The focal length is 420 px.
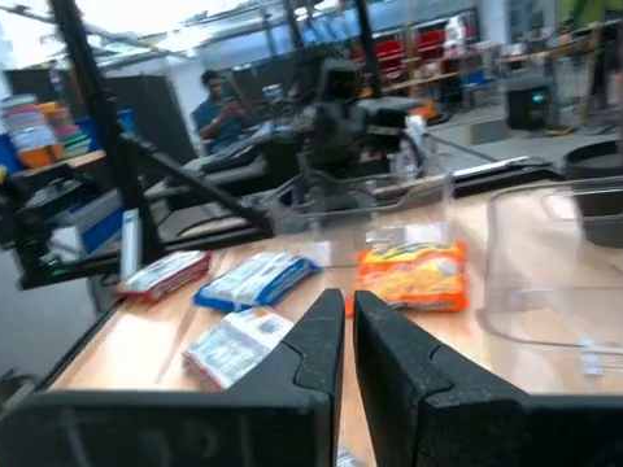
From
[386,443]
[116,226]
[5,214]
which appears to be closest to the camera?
[386,443]

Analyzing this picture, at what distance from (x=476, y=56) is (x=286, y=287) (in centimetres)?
496.1

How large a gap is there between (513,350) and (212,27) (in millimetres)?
4865

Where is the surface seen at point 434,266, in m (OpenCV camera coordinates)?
(0.128, 0.035, 0.443)

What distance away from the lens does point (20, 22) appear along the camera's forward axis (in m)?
3.971

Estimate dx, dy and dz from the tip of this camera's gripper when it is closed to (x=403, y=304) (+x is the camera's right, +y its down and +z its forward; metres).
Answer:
(0.084, 0.053, 0.325)

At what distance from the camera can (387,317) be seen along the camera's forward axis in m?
0.087

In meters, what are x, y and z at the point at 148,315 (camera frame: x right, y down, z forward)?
(-0.223, 0.113, 0.573)

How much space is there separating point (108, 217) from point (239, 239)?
2168mm

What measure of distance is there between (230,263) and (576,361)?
19.82 inches

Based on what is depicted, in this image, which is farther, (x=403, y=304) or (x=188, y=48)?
(x=188, y=48)

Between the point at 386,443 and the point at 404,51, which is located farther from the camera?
the point at 404,51

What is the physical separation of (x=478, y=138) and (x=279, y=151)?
4159 millimetres

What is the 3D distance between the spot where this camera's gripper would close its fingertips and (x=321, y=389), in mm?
51

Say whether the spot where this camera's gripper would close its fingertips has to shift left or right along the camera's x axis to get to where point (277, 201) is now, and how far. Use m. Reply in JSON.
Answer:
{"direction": "left", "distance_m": 0.060}

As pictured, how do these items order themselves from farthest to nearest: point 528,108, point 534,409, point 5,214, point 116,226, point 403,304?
point 528,108
point 116,226
point 5,214
point 403,304
point 534,409

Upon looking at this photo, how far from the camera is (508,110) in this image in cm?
449.0

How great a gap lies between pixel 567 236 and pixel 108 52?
509.4 cm

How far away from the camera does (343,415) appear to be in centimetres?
32.5

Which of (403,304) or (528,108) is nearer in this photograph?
(403,304)

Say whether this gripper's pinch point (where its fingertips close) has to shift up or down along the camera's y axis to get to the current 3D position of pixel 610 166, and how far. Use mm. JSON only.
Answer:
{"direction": "up", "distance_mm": 92}

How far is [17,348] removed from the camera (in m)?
2.134

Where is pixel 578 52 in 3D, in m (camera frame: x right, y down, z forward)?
(2.584, -1.755, 4.077)

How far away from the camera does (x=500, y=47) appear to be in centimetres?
457.5

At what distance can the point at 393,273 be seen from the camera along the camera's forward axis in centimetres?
46.9

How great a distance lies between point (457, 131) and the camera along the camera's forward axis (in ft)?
15.475

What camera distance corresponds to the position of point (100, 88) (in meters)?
0.680
